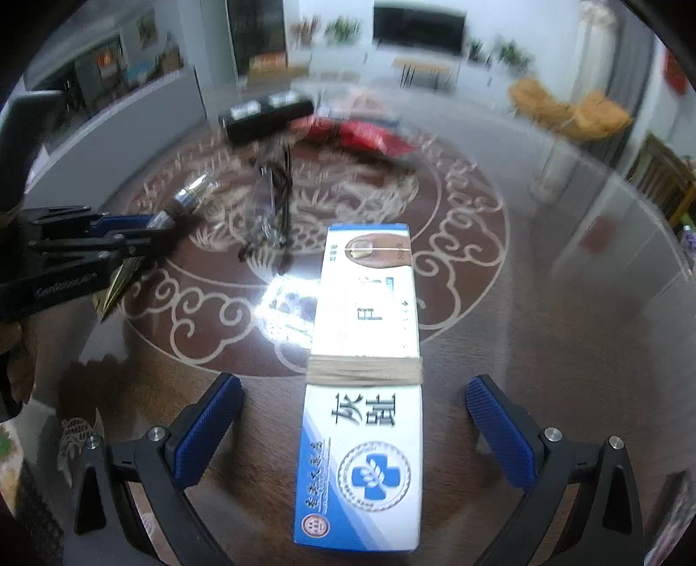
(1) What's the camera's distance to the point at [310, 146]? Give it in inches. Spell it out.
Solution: Ten inches.
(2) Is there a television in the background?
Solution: Yes, there is.
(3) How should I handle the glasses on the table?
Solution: Pick them up gently by the frame and avoid touching the lenses.
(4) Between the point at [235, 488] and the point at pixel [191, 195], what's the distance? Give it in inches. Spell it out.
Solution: Nine inches.
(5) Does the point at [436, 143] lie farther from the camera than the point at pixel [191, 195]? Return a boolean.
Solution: True
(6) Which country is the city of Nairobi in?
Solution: Kenya
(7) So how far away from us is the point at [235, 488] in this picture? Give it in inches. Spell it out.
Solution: Four inches.
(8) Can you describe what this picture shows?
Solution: A gripper with blue pads is positioned around a blue and white box on a shiny table with a decorative pattern, with glasses and other items behind it and a living room in the background.
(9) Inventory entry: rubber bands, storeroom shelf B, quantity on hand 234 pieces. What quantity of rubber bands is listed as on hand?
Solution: 234 pieces
